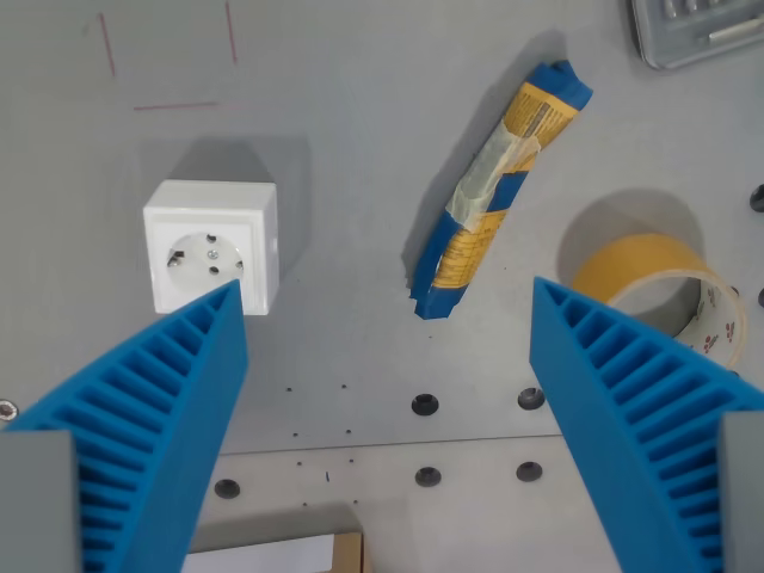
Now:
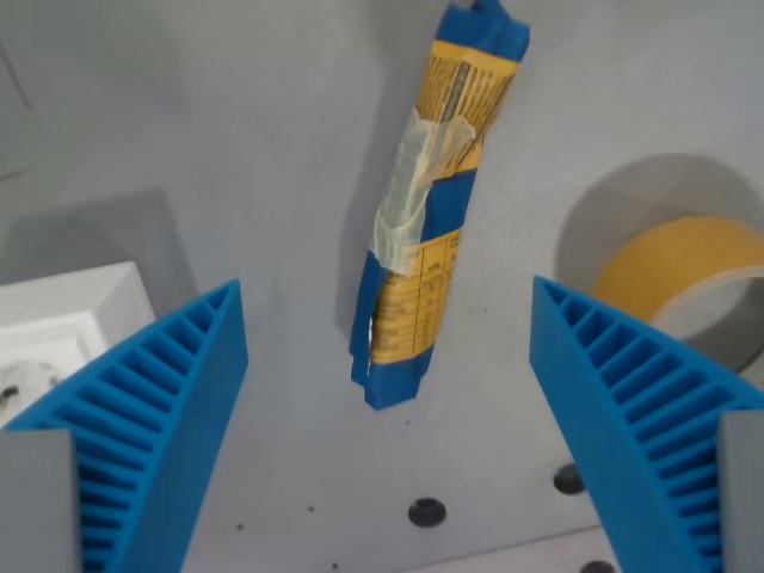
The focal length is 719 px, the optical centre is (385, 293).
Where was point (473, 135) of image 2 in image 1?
[538, 150]
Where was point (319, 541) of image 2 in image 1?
[343, 412]
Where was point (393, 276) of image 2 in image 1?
[463, 230]
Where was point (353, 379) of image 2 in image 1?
[412, 294]
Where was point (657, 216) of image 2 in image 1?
[632, 228]
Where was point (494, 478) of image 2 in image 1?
[479, 389]
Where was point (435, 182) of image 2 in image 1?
[503, 174]
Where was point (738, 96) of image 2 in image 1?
[702, 161]
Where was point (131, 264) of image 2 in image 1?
[274, 185]
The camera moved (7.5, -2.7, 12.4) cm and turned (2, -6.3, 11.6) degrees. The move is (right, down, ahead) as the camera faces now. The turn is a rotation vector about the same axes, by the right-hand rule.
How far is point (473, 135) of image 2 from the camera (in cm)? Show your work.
In image 1: (538, 150)
Lens distortion: small
With the camera's turn undone = (538, 150) rotated by (-2, 6.3, -11.6) degrees = (591, 136)
Disparity in x = 591 - 473 = 118 px
Pixels from centre = 591 - 385 = 206 px
Depth = (focal length · move right - pixels from centre · move ahead) / disparity = (719 · 7.5 - 206 · 12.4) / 118 = (5392.5 - 2554.4) / 118 = 2838.1 / 118 = 24.1 cm
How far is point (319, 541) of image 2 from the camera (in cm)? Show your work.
In image 1: (343, 412)
Lens distortion: small
With the camera's turn undone = (343, 412) rotated by (-2, 6.3, -11.6) degrees = (449, 436)
Disparity in x = 449 - 319 = 130 px
Pixels from centre = 449 - 385 = 64 px
Depth = (focal length · move right - pixels from centre · move ahead) / disparity = (719 · 7.5 - 64 · 12.4) / 130 = (5392.5 - 793.6) / 130 = 4598.9 / 130 = 35.4 cm
